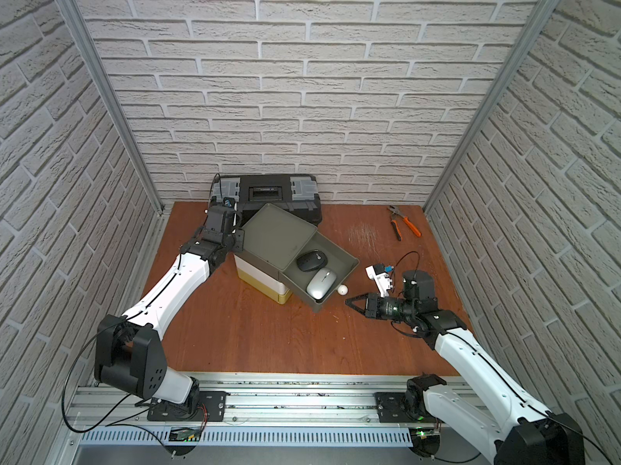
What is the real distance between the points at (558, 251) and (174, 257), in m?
1.15
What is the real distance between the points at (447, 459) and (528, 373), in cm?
32.8
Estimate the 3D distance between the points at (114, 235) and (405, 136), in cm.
106.6
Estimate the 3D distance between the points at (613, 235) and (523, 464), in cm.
48.6
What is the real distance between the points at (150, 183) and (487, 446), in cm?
124.2
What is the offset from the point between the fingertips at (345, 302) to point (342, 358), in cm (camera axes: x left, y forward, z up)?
-0.3, 5.4, -17.9
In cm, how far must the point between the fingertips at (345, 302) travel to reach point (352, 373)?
21.6
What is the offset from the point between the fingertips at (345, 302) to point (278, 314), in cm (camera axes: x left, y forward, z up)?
19.0, 14.0, -7.2
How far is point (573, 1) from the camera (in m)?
0.65
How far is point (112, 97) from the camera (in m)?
0.88
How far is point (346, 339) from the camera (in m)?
0.88
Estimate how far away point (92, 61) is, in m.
0.80
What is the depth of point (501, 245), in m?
0.85
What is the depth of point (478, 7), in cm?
72.0
